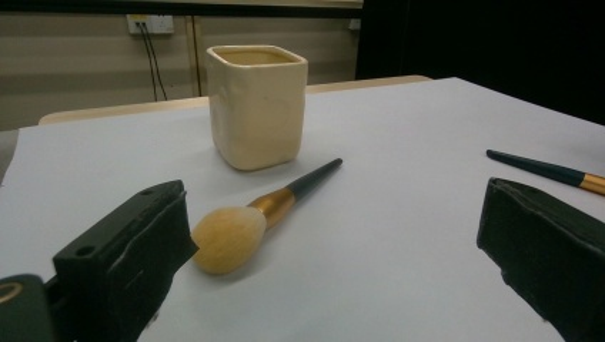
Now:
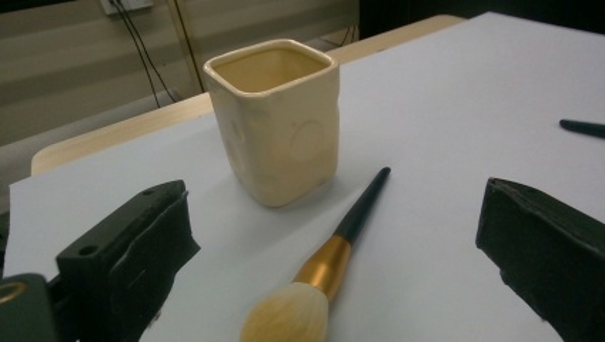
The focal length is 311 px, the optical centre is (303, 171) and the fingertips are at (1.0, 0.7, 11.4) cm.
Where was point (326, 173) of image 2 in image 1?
[288, 152]
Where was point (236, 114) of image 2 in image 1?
[223, 83]
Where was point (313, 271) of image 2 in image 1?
[261, 201]
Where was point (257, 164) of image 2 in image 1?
[233, 126]
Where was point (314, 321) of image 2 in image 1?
[251, 224]
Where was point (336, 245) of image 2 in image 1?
[283, 192]
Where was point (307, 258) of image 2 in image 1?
[259, 196]
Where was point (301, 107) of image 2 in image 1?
[274, 86]
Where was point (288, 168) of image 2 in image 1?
[257, 136]
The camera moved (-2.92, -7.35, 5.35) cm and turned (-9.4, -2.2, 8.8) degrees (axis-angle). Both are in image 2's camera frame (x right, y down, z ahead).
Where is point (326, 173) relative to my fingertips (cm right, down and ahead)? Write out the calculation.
Same point in image 1: (288, 152)
Lens distortion: small
With the camera's turn undone = (288, 152) rotated by (9.4, 2.2, -8.8) degrees = (293, 102)
Parallax in y = 102 - 173 = -71 px
Pixels from centre = 102 - 171 = -69 px
Depth = (focal length × move down - pixels from centre × move ahead) / parallax = (311 × (-7.35) - (-69) × 5.35) / (-71) = (-2285.85 - (-369.15)) / (-71) = -1916.7 / (-71) = 27.0 cm
Right of the camera = (x - centre x) × depth / focal length = (326 - 303) × 27.0 / 311 = 2.0 cm
Down from the camera = (y - centre y) × depth / focal length = (173 - 171) × 27.0 / 311 = 0.2 cm
Offset = (right, down, depth) - fingertips = (2.0, 0.2, 27.0) - (1.0, 0.7, 11.4) = (1.0, -0.5, 15.6) cm
Between the fingers? no
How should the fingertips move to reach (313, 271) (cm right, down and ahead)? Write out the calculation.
Same point in image 1: (261, 201)
Lens distortion: small
With the camera's turn undone = (261, 201) rotated by (9.4, 2.2, -8.8) degrees = (274, 155)
Parallax in y = 155 - 271 = -116 px
Pixels from centre = 155 - 171 = -16 px
Depth = (focal length × move down - pixels from centre × move ahead) / parallax = (311 × (-7.35) - (-16) × 5.35) / (-116) = (-2285.85 - (-85.6)) / (-116) = -2200.25 / (-116) = 19.0 cm
Right of the camera = (x - centre x) × depth / focal length = (313 - 303) × 19.0 / 311 = 0.6 cm
Down from the camera = (y - centre y) × depth / focal length = (271 - 171) × 19.0 / 311 = 6.1 cm
Offset = (right, down, depth) - fingertips = (0.6, 6.1, 19.0) - (1.0, 0.7, 11.4) = (-0.4, 5.4, 7.6) cm
Between the fingers? no
